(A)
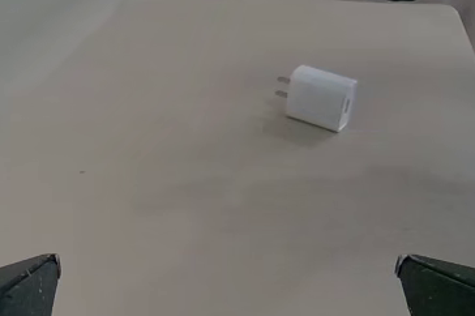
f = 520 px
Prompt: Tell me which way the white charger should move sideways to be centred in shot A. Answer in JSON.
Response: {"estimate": "left"}

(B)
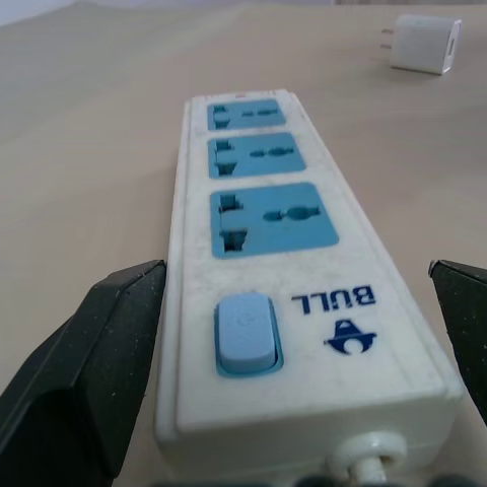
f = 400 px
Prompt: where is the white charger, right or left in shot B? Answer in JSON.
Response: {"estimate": "right"}

